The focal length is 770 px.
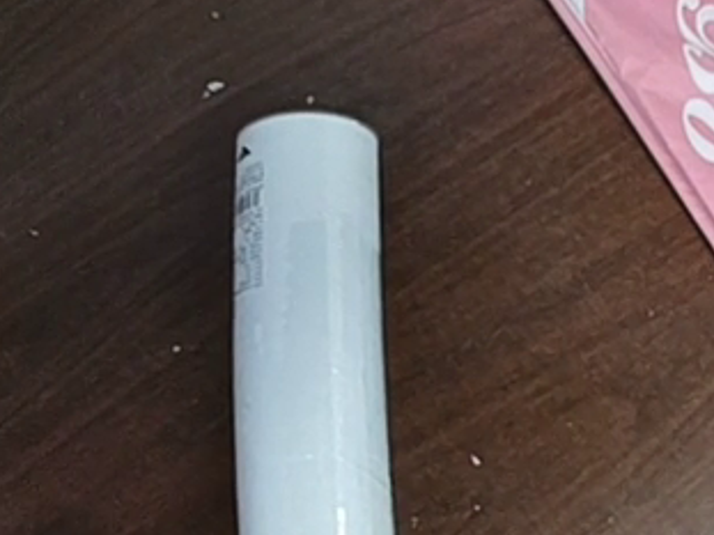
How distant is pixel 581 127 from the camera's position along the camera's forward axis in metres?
0.377

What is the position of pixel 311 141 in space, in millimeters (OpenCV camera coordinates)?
(-20, -53, 324)

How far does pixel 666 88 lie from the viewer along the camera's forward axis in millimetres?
369

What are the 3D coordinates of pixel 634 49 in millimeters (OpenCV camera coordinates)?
(145, -117, 380)

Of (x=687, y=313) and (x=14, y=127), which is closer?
(x=687, y=313)

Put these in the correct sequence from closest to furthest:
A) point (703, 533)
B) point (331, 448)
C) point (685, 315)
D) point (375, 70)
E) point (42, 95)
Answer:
point (331, 448) < point (703, 533) < point (685, 315) < point (375, 70) < point (42, 95)

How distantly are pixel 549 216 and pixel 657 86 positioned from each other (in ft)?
0.304

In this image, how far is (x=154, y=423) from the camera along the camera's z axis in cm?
36.6

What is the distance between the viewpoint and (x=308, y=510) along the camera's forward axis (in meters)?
0.285

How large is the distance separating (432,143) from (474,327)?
3.79 inches

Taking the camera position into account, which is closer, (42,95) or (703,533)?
(703,533)

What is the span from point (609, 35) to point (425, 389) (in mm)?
210

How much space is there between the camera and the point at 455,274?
365 millimetres

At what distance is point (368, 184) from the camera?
1.094 feet

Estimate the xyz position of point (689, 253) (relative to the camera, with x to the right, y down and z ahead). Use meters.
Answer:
(0.161, -0.006, 0.350)

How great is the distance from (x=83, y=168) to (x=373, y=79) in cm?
16.7

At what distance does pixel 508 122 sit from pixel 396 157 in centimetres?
6.0

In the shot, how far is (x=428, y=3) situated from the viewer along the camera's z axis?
0.410m

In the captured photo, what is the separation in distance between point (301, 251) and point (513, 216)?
11.4 centimetres

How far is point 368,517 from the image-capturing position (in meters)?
0.290

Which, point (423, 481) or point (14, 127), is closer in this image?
point (423, 481)

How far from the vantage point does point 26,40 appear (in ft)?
1.459

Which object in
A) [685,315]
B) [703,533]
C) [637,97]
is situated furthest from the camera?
[637,97]
